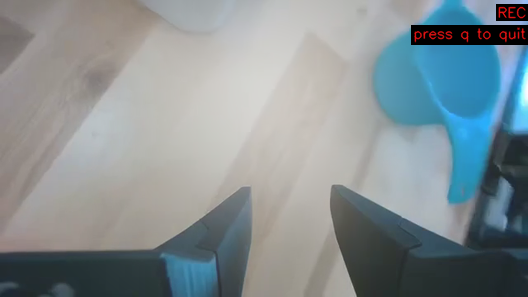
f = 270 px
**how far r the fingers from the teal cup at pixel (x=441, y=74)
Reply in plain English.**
approx 0.210 m

